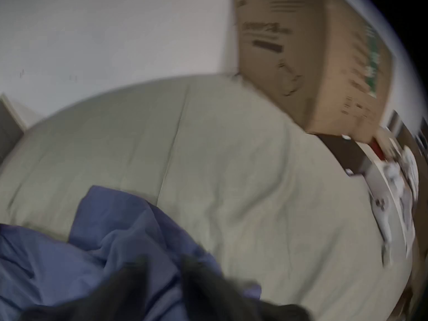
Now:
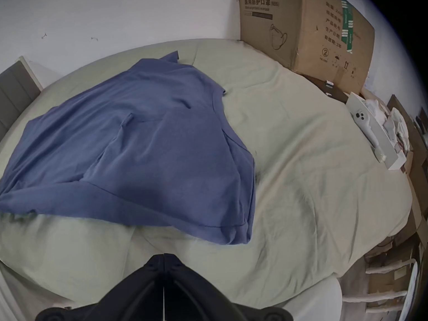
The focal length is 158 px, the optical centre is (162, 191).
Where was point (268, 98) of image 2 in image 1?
[270, 239]
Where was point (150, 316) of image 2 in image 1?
on the gripper
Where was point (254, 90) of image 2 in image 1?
[253, 219]
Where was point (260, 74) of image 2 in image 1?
[268, 161]
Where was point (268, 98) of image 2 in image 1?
[271, 237]
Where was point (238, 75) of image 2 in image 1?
[236, 174]
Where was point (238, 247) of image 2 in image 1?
out of view
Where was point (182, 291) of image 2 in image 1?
on the gripper
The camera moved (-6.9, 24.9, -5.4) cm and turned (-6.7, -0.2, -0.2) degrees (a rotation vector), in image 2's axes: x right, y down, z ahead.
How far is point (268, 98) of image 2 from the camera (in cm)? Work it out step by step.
Match in image 1: (271, 237)
Lens distortion: too large to triangulate
Depth by eye: about 25.3 cm
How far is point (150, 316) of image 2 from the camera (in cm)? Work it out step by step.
Match in image 1: it moves with the camera, so can't triangulate
Depth by eye: about 7.0 cm
